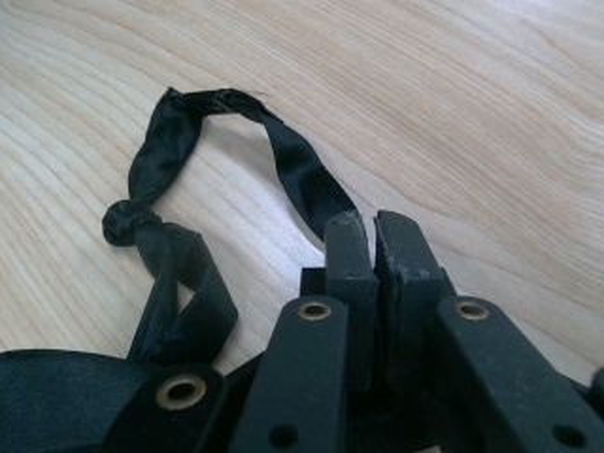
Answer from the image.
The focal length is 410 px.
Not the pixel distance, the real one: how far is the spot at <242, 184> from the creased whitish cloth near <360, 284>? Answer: I can't answer that: there isn't a creased whitish cloth in the photo.
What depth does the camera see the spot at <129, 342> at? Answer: 9.4 cm
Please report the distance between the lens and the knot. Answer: 12.5 cm
